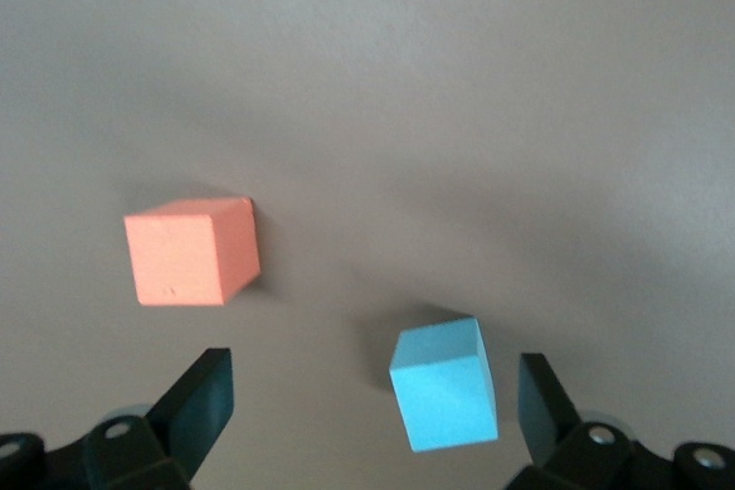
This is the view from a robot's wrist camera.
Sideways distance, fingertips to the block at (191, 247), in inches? 5.0 left
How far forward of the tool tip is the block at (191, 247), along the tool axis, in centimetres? 14.8
